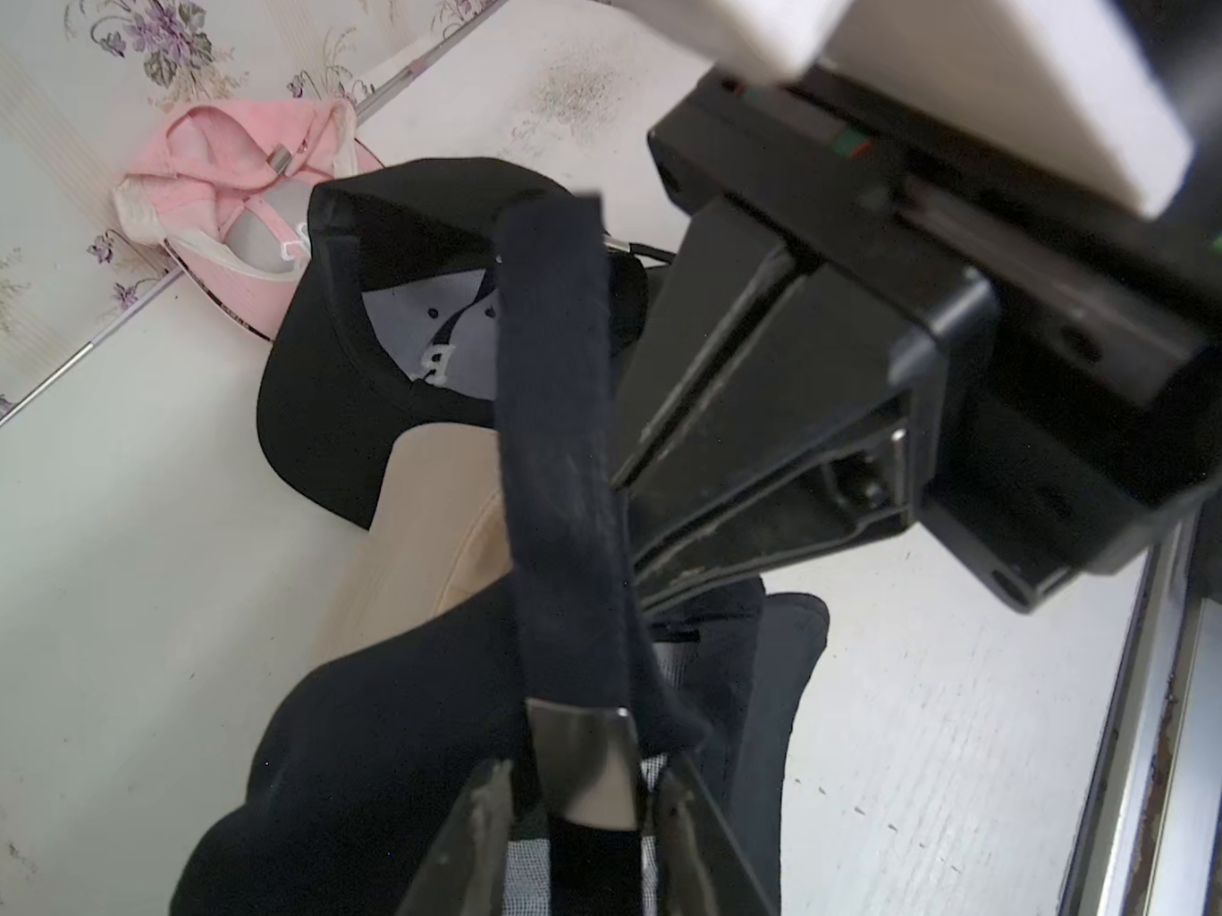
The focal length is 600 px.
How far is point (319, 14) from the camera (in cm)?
58.1
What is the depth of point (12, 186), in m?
0.443
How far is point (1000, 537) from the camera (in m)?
0.106
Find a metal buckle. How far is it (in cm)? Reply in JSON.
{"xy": [582, 766], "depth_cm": 8.5}
